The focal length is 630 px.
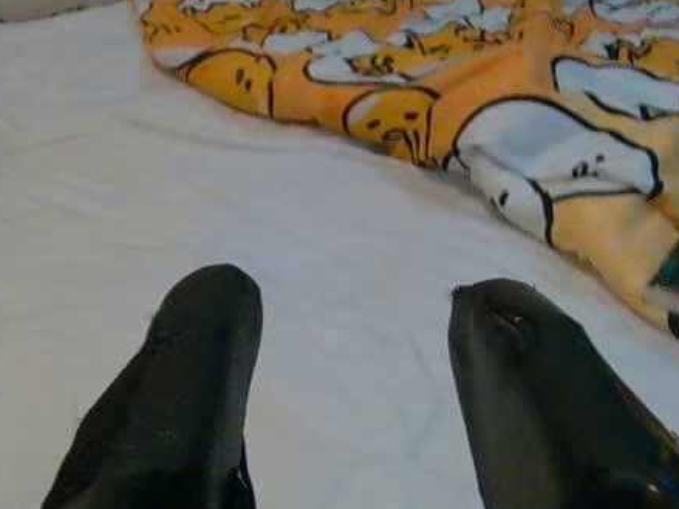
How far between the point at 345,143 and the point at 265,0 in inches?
19.12

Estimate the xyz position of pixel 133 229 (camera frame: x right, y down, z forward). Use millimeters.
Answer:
(-163, -19, 490)

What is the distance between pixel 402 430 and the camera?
1.073 feet

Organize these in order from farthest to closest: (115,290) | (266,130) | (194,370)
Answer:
1. (266,130)
2. (115,290)
3. (194,370)

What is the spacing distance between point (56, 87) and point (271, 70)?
0.293 m

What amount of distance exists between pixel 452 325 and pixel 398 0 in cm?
93.8

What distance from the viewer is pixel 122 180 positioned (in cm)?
55.8

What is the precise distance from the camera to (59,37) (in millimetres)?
921

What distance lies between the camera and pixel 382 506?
11.53 inches

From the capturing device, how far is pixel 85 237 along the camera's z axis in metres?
0.483

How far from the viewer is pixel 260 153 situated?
58.8cm

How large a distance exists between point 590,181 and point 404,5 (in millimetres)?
588

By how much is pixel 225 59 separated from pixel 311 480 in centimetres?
52.7

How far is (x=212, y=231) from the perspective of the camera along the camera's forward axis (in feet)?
1.596

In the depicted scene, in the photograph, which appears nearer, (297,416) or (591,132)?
(297,416)

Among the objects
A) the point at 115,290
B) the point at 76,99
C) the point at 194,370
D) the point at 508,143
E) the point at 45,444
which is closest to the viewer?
the point at 194,370

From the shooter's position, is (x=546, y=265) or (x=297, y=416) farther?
(x=546, y=265)

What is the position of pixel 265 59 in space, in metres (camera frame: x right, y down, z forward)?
(-0.082, -0.210, 0.683)

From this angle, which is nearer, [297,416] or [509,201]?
[297,416]

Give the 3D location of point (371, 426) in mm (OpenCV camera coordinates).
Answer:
(16, 90, 330)

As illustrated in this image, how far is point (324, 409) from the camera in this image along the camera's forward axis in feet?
1.113

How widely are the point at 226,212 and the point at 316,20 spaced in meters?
0.488

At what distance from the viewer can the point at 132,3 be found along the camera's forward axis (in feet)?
3.392
